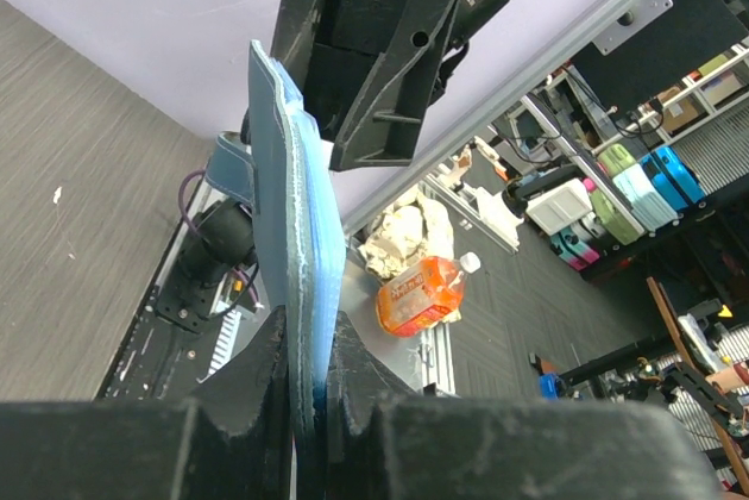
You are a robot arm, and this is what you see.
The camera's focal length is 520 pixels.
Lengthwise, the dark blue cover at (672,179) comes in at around 0.51m.
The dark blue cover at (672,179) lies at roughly 4.05m from the camera.
